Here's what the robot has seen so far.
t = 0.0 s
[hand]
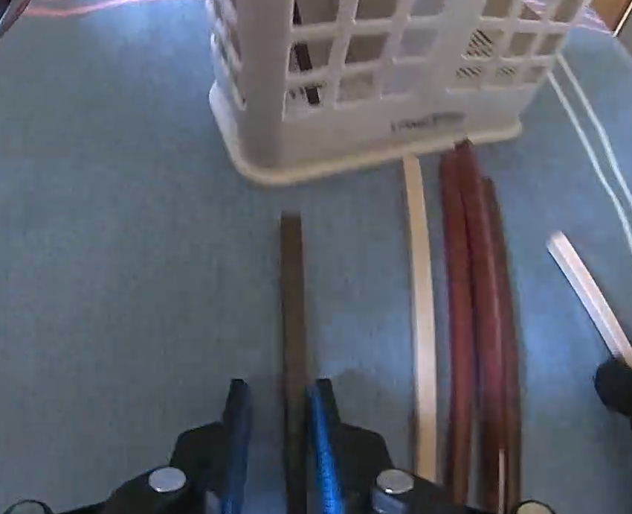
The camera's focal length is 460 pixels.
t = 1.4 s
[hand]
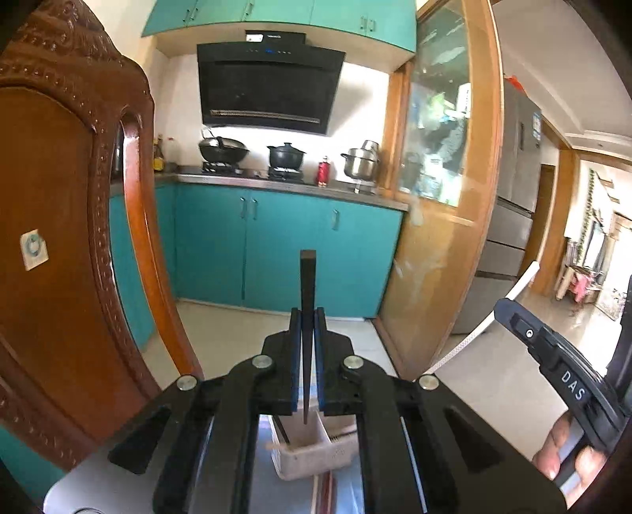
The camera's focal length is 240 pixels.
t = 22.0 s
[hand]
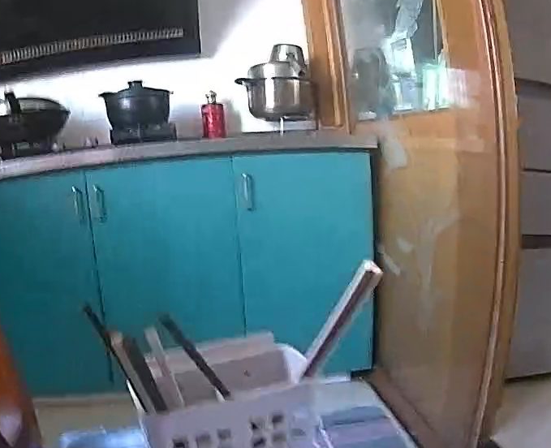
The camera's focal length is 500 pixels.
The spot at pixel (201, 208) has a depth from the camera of 1435 mm.
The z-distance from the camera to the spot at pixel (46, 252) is 1350 mm.
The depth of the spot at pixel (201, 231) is 1444 mm.
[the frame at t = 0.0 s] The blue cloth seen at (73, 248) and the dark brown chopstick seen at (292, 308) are 74 mm apart.
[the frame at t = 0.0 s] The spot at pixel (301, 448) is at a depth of 119 mm.
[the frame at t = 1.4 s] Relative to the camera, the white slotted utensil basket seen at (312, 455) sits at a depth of 239 mm.
